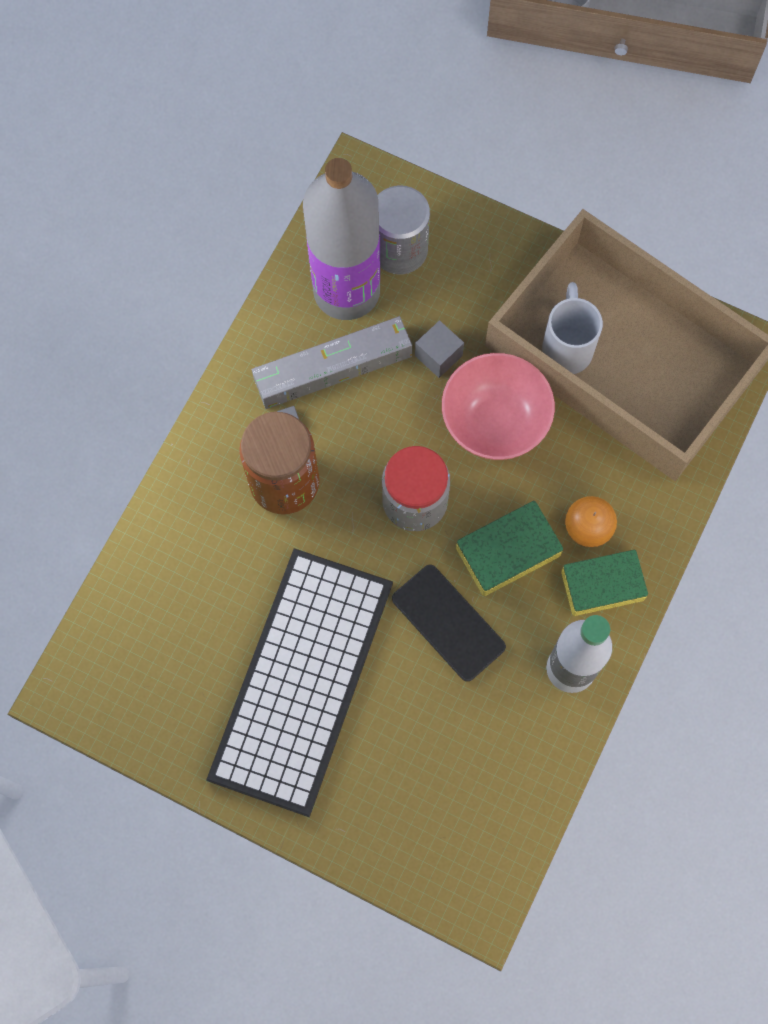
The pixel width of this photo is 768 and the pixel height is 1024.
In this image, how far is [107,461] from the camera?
113.51 inches

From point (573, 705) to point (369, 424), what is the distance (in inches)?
17.20

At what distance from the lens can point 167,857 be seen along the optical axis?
267.0 centimetres

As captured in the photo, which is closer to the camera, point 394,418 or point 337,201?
point 337,201

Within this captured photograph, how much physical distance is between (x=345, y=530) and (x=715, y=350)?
0.533 metres

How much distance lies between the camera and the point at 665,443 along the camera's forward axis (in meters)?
1.805

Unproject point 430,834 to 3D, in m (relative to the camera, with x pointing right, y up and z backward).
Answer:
(0.055, -0.380, -1.748)

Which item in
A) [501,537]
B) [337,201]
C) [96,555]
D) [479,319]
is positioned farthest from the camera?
[96,555]

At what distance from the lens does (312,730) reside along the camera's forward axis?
1767 millimetres

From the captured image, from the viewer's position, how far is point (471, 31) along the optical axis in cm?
315.1

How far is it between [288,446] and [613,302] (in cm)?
50.0

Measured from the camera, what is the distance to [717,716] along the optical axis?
2.736 metres

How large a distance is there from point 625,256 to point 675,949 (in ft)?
4.358

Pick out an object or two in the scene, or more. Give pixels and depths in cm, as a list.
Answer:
- sponge (509,548): 181.2 cm
- bottle (343,241): 172.0 cm

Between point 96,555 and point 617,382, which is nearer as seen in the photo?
point 617,382

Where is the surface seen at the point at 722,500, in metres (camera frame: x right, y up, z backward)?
(0.651, 0.022, -2.854)

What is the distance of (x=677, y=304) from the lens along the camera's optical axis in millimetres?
1916

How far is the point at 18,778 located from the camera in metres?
2.711
